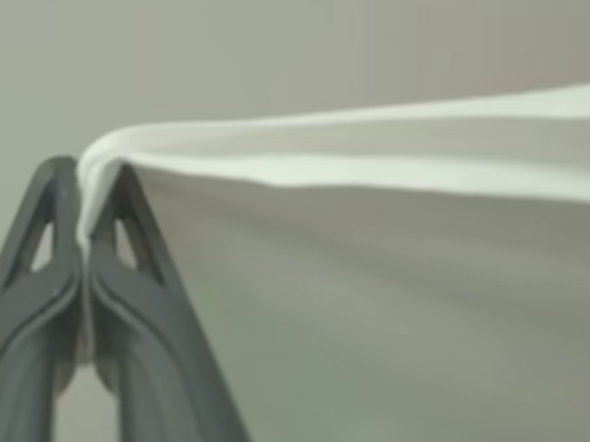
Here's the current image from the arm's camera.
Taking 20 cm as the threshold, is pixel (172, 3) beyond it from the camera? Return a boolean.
True

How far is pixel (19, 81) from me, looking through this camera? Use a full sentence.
The estimated depth of pixel (19, 81) from the camera is 34.1 cm.

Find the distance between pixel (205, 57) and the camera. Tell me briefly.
The camera sees pixel (205, 57) at a depth of 38.9 cm.

